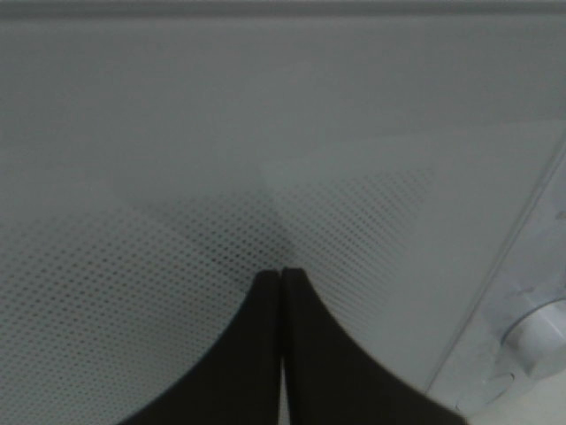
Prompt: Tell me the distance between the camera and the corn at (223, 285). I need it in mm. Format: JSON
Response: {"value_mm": null}

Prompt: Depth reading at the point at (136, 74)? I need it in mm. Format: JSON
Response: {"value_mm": 87}

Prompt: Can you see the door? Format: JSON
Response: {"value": true}

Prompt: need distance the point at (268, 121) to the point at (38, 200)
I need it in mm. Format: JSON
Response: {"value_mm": 52}

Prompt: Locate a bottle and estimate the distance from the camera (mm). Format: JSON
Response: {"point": null, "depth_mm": null}

